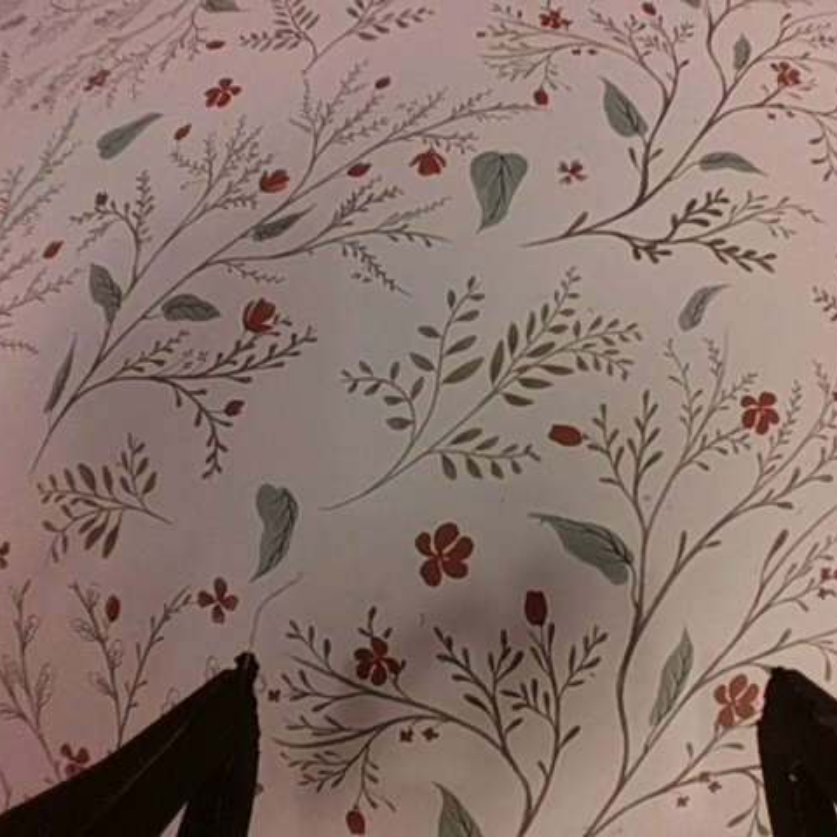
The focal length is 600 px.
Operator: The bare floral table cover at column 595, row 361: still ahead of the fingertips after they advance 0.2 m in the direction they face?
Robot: No.
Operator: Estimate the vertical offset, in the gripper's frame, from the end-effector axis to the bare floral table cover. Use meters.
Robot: Up 0.025 m.
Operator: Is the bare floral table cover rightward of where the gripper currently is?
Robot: Yes.
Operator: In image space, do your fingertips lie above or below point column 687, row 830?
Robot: Above.
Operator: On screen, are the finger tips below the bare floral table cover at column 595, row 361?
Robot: Yes.
